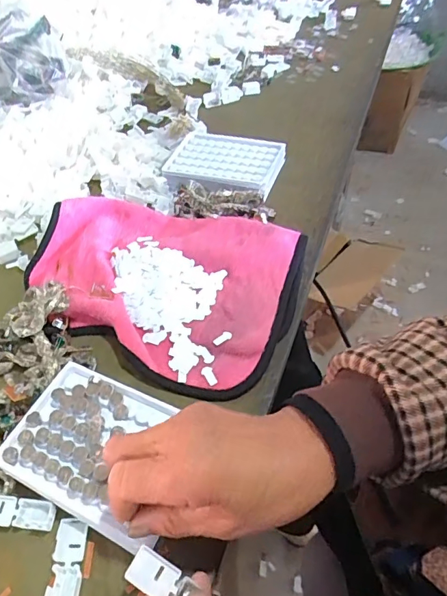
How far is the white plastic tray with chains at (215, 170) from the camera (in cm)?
56.9
